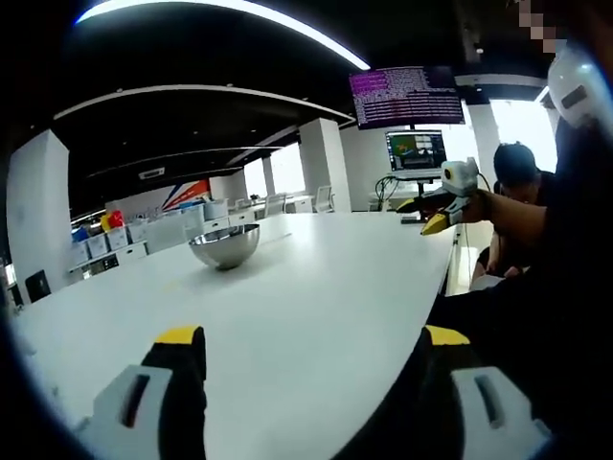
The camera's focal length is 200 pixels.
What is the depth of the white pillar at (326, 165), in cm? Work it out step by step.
Actual size ≈ 103.5 cm
Edges: (302, 170), (344, 163)
Size in pixels = √((344 - 302)² + (170 - 163)²) = 43 px
Depth = focal length × actual size / size in pixels = 200 × 103.5 / 43 = 481.4 cm
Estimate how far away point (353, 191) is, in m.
5.22
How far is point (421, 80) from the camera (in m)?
0.72
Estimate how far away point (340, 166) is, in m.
4.72
